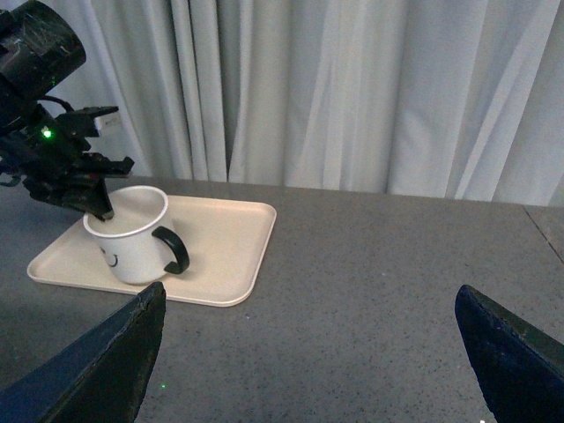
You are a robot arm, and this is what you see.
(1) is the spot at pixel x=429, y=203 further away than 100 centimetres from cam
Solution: no
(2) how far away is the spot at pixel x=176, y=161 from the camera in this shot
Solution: 68.4 centimetres
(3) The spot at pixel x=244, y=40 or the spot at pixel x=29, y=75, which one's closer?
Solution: the spot at pixel x=29, y=75
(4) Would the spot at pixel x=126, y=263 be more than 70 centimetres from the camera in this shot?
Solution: no
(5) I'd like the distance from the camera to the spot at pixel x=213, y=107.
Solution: 60.6 centimetres
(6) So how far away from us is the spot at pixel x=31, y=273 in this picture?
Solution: 46.2 centimetres
